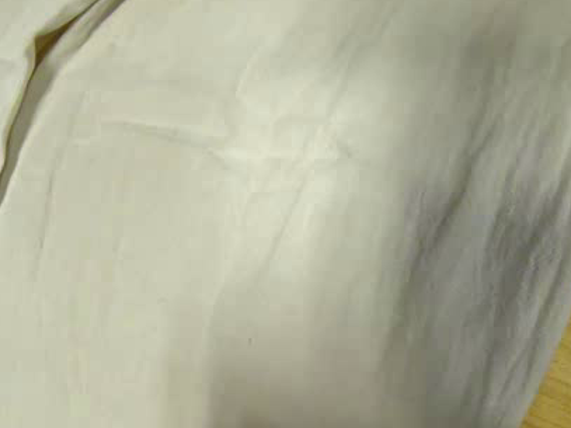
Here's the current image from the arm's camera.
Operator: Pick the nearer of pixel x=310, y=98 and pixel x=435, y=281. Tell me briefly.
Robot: Pixel x=435, y=281, I think.
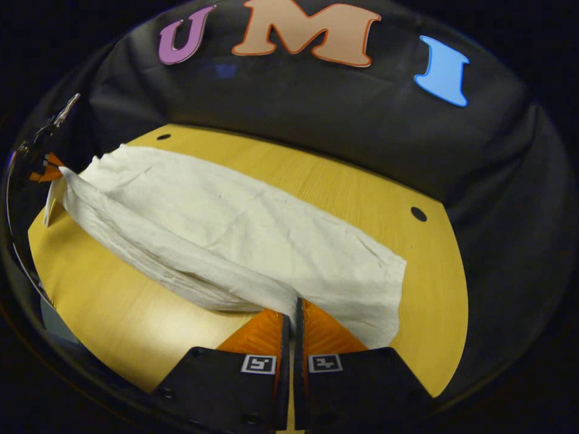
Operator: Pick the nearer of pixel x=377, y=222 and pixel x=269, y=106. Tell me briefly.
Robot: Pixel x=377, y=222, I think.
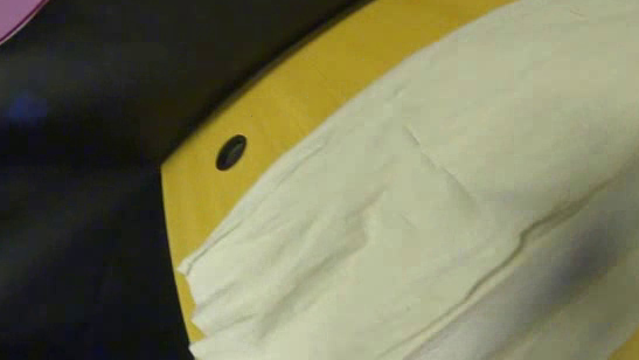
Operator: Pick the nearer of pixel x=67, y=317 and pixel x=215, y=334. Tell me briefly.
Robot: Pixel x=215, y=334, I think.
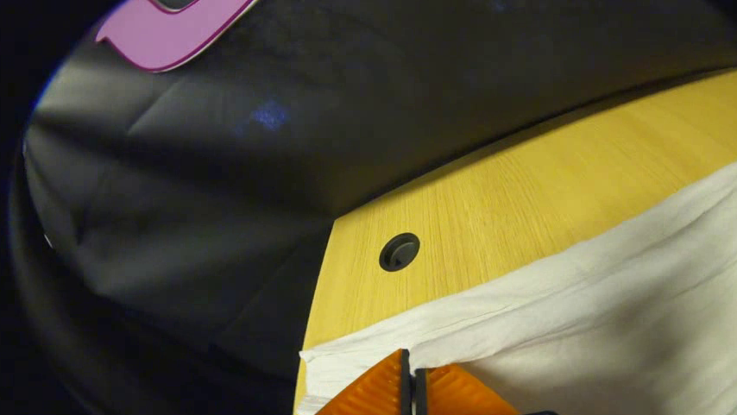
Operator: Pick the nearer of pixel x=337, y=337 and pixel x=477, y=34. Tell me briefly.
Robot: Pixel x=477, y=34, I think.
